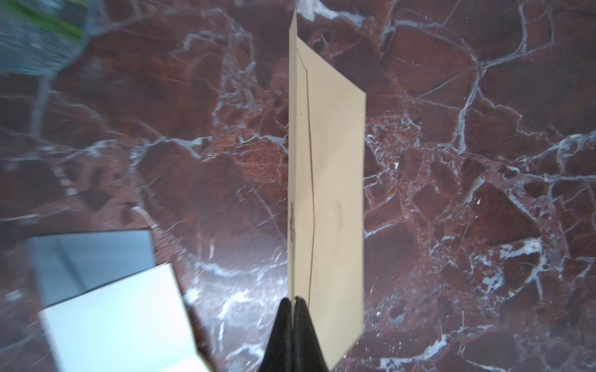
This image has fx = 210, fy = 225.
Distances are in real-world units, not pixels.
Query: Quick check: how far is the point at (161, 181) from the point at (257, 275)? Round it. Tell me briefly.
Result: 13 cm or so.
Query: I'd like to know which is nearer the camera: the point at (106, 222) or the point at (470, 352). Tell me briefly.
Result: Going with the point at (106, 222).
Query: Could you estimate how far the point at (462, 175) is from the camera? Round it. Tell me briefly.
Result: 22 cm or so.
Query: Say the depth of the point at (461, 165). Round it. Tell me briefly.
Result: 22 cm or so.
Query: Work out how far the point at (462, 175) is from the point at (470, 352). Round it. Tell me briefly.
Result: Best guess: 21 cm.
